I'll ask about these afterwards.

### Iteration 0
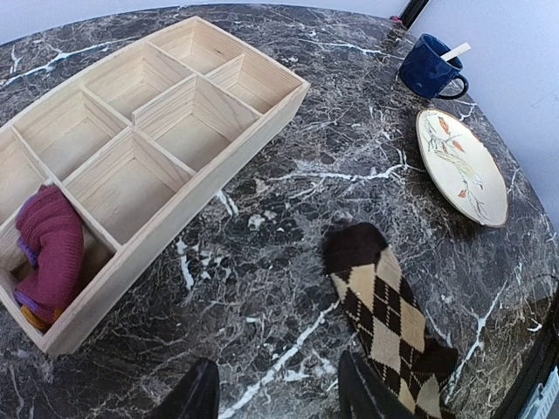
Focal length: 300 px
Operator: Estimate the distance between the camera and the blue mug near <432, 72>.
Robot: approx. 401 millimeters
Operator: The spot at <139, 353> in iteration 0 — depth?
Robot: approx. 181 millimeters
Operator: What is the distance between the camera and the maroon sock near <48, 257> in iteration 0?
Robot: approx. 143 millimeters

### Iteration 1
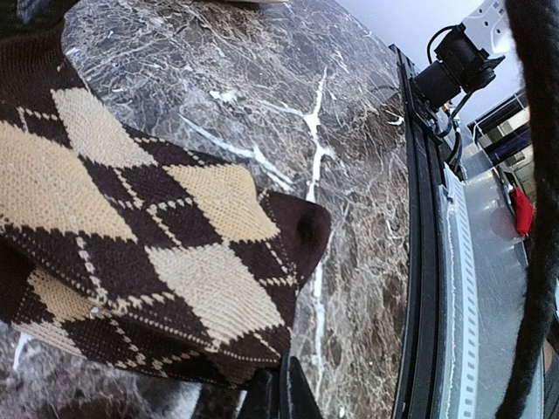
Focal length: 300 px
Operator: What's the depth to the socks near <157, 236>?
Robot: approx. 84 millimeters
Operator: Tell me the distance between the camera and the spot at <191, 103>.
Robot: approx. 152 millimeters
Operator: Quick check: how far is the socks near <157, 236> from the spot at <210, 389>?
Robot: approx. 62 millimeters

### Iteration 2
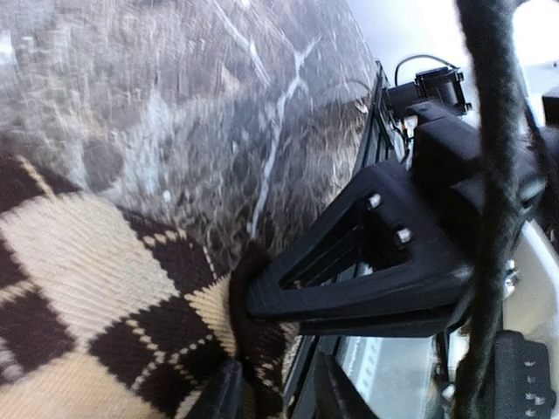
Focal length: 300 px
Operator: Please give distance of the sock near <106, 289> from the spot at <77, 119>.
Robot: approx. 52 millimeters
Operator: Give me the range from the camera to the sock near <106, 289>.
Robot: approx. 76 millimeters
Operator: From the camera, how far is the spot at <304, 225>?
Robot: approx. 177 millimeters
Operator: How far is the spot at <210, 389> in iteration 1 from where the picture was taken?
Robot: approx. 98 millimeters
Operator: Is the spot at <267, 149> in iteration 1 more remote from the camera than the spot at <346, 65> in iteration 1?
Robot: nope

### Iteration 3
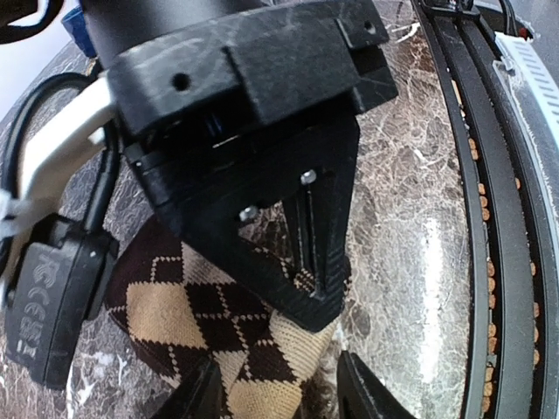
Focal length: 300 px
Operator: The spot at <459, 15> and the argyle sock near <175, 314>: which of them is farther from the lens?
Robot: the spot at <459, 15>
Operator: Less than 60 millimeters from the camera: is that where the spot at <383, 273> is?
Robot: nope
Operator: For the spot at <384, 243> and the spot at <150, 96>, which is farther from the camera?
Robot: the spot at <384, 243>
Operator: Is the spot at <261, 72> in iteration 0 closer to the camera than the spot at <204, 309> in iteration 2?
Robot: nope

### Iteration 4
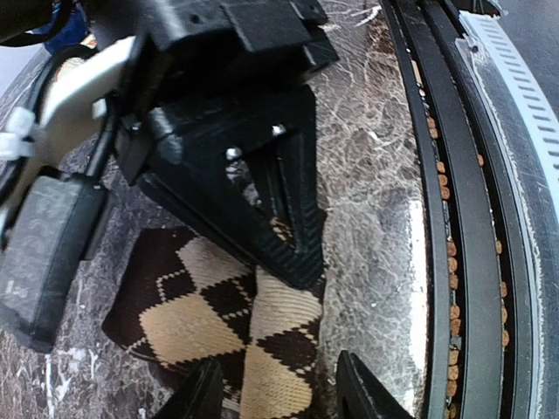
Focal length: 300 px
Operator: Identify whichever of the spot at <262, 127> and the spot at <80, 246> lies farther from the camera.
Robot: the spot at <262, 127>
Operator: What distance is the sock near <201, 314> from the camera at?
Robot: approx. 122 millimeters
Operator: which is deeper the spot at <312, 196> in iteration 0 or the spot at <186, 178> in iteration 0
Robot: the spot at <312, 196> in iteration 0
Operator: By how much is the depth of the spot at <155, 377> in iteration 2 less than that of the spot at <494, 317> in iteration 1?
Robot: 183 millimeters
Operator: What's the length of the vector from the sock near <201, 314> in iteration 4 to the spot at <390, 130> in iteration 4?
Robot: approx. 151 millimeters
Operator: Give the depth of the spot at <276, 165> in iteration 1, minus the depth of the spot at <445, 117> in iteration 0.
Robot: -237 millimeters
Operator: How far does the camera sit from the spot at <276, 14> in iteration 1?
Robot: approx. 271 millimeters
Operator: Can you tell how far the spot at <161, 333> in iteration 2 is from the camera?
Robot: approx. 88 millimeters
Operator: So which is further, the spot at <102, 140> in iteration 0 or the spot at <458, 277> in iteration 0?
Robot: the spot at <458, 277> in iteration 0
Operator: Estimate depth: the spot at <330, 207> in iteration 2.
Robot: approx. 122 millimeters
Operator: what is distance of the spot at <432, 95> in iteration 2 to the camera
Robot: approx. 395 millimeters
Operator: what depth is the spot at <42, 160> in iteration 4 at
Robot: approx. 65 millimeters
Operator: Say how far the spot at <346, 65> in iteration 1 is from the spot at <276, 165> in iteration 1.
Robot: approx. 209 millimeters
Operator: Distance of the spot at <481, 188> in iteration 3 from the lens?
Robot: approx. 154 millimeters
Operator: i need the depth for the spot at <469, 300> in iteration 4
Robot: approx. 120 millimeters
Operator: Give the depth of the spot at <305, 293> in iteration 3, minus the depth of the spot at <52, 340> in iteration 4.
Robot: 43 millimeters
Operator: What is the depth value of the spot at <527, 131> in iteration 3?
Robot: approx. 153 millimeters
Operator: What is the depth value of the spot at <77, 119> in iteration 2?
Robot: approx. 75 millimeters
